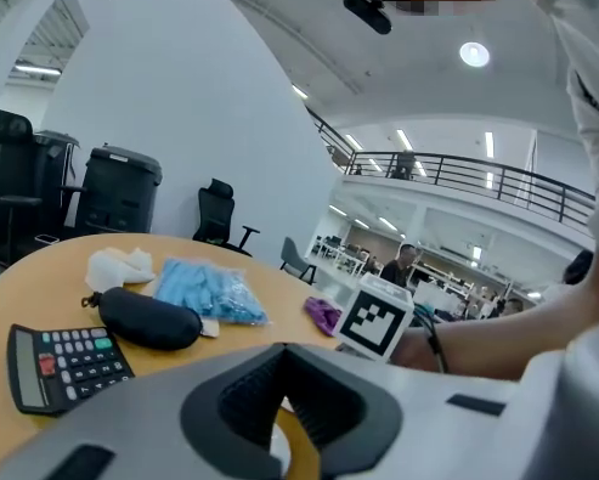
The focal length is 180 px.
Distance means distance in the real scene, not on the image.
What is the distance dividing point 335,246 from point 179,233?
5.054 metres

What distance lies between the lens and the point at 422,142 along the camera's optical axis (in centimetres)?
418.4

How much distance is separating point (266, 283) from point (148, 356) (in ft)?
1.524

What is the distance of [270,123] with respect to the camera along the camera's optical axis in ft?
7.083

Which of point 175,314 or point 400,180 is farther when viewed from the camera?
point 400,180

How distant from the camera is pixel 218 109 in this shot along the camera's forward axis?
169.9cm

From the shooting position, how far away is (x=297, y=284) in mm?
761

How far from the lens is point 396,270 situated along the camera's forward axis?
197.6 centimetres

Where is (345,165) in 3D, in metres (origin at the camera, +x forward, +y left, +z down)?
(5.226, -1.376, -2.204)

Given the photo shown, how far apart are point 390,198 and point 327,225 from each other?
2.552 meters

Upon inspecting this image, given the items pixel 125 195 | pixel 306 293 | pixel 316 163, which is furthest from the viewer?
pixel 316 163

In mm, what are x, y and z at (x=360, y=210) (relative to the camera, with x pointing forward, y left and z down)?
(5672, -1919, -932)

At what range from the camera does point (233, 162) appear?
79.83 inches

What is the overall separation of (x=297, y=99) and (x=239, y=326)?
2.918 meters

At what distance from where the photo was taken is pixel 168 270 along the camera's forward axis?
34.9 cm

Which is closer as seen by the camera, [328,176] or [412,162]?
[328,176]

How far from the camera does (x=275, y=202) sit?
261.4 cm

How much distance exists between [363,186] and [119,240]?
4.901 metres

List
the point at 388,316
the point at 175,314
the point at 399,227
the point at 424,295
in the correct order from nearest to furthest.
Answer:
the point at 388,316, the point at 175,314, the point at 424,295, the point at 399,227

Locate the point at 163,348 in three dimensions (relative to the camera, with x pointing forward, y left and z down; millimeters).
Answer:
(199, 197, 156)

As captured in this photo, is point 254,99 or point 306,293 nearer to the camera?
point 306,293

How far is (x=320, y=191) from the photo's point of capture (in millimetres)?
3148

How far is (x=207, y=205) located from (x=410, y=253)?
227.8cm
